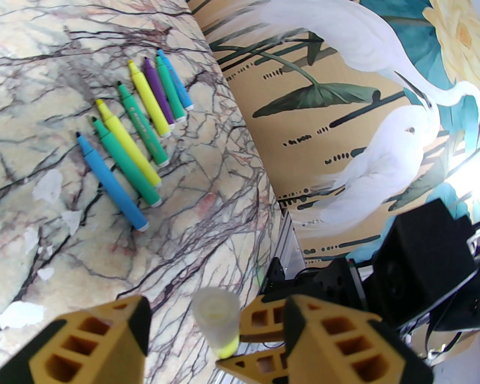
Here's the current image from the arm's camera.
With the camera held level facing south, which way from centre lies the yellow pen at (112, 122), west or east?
East.
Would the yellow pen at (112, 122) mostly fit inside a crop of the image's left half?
Yes.
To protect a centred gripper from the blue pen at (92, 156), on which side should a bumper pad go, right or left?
Left.
